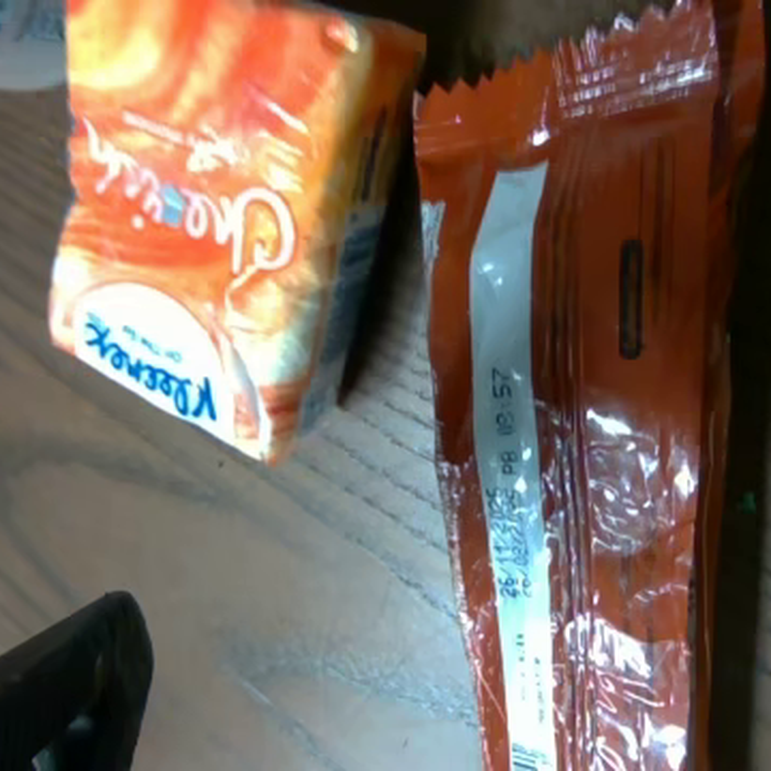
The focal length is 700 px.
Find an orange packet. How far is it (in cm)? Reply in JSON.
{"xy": [240, 97], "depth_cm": 9.9}
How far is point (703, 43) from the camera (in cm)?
8.3
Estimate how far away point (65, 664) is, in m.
0.07
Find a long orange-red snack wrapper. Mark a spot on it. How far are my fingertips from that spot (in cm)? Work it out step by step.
Where the fingertips would meet: pixel (474, 638), depth ≈ 9.5 cm
Long orange-red snack wrapper: pixel (579, 157), depth ≈ 9.1 cm
Forward = object depth - fingertip depth = 9.1 - 9.5 = -0.4 cm
Right of the fingertips ≈ 1.4 cm
Down from the fingertips ≈ -6.4 cm
Distance = sqrt(forward^2 + right^2 + down^2) = sqrt((-0.4)^2 + 1.4^2 + (-6.4)^2) = 6.6 cm
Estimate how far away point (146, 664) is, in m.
0.10
